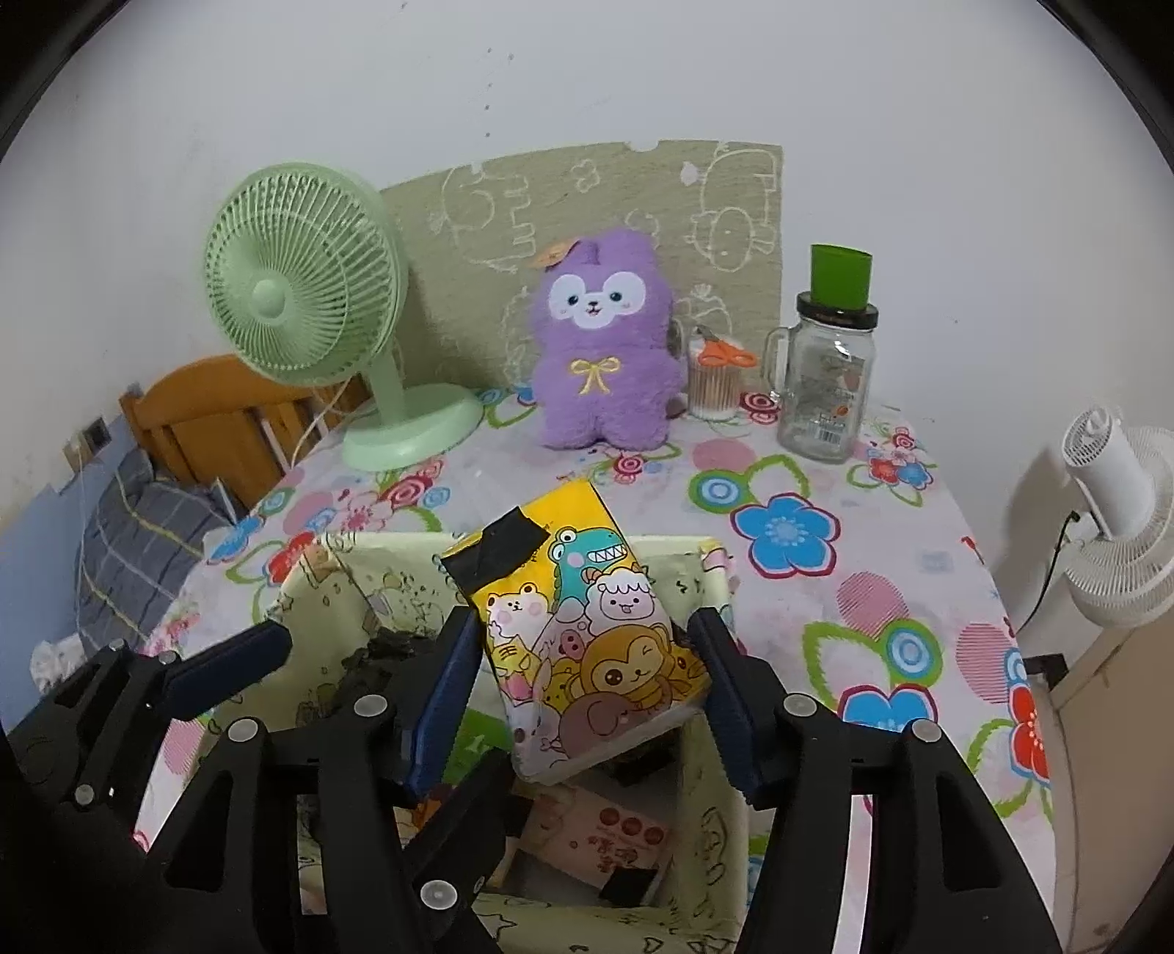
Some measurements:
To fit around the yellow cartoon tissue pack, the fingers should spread 4.4 centimeters.
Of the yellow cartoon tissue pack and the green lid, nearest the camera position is the yellow cartoon tissue pack.
